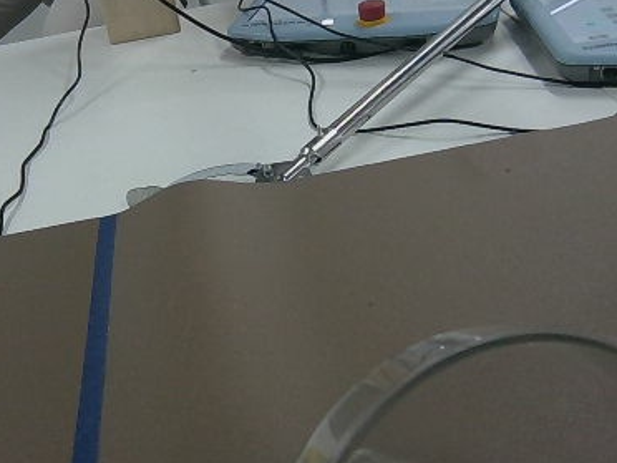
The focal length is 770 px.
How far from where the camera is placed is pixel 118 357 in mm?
324

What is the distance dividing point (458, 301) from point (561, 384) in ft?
0.189

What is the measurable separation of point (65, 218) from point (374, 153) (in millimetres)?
264

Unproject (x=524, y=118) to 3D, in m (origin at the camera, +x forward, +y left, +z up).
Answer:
(0.670, -0.184, 0.097)

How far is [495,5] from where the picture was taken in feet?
2.491

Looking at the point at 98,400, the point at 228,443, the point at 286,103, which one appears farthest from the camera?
the point at 286,103

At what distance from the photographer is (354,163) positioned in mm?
646

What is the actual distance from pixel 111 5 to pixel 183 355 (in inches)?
27.86

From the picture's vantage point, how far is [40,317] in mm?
353

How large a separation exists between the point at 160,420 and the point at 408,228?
15.3 centimetres

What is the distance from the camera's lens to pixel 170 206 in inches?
16.45

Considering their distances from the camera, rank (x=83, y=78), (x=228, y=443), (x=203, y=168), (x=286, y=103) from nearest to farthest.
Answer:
(x=228, y=443) < (x=203, y=168) < (x=286, y=103) < (x=83, y=78)

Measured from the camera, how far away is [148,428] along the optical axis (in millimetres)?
291

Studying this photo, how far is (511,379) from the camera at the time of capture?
0.291m

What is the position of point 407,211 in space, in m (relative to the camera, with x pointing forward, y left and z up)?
(0.390, -0.049, 0.010)

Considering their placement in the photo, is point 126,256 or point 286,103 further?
point 286,103

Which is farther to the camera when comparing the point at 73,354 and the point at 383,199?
the point at 383,199

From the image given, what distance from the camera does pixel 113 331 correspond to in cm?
33.9

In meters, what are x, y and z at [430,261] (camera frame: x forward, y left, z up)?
(0.356, -0.055, -0.013)

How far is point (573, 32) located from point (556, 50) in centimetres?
4.0

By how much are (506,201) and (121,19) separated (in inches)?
26.84

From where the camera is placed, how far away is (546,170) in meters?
0.406

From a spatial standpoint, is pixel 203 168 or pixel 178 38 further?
pixel 178 38
